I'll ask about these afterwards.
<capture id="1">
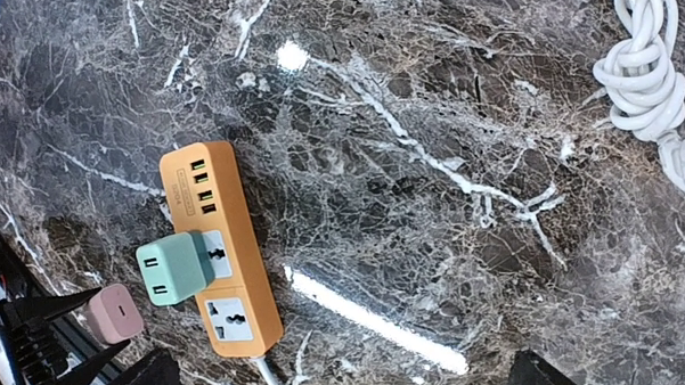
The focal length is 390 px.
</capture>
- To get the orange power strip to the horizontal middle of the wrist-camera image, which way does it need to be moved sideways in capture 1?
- right
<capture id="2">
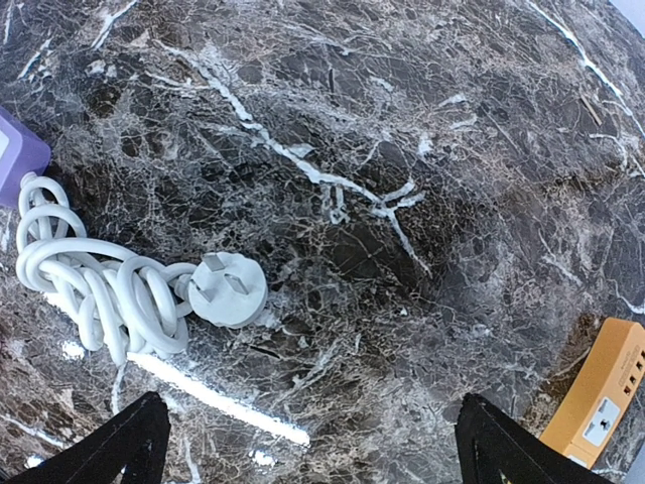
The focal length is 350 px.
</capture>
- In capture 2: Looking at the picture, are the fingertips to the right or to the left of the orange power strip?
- left
